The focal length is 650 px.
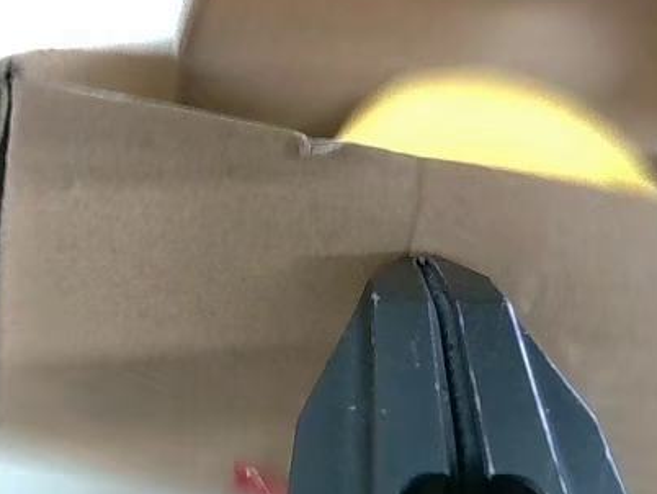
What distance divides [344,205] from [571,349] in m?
0.042

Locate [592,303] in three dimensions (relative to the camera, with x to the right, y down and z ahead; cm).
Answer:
(4.1, 0.9, 9.7)

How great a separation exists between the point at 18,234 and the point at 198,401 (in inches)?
1.40

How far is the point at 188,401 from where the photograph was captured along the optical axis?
0.335 ft

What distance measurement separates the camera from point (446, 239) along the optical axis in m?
0.096

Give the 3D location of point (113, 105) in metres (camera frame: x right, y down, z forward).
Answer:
(-0.030, -0.020, 0.091)

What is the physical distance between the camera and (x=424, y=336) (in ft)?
0.228

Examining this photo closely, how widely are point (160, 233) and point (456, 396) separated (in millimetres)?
51

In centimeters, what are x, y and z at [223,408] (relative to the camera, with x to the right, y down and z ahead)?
(-1.6, 2.5, 10.1)

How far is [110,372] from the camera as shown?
0.336 ft

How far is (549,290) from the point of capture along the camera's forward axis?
0.097 metres

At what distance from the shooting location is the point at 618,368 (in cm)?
10.0

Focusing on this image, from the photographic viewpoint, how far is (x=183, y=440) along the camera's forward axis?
4.10 inches

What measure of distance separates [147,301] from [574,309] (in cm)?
6.5

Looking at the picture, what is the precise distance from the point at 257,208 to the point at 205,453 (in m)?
0.041

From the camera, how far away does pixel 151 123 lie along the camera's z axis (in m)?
0.092

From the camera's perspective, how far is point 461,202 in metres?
0.097

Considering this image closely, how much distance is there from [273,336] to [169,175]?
0.028m
